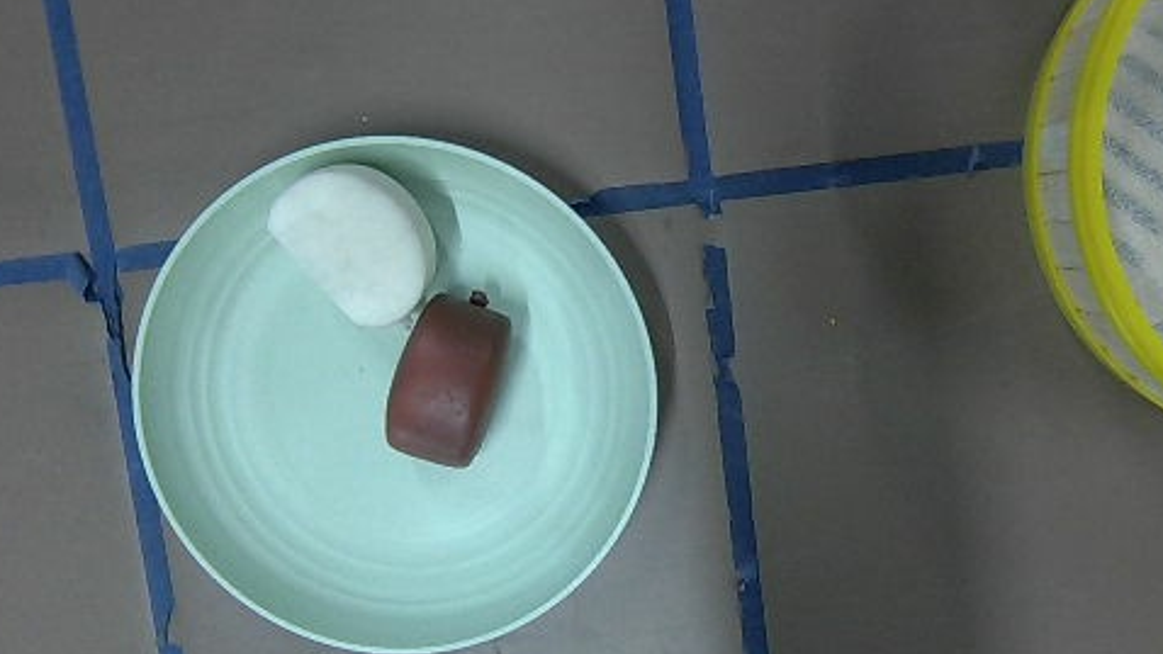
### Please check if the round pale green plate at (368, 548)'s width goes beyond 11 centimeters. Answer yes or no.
yes

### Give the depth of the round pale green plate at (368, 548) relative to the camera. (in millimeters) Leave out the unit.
456

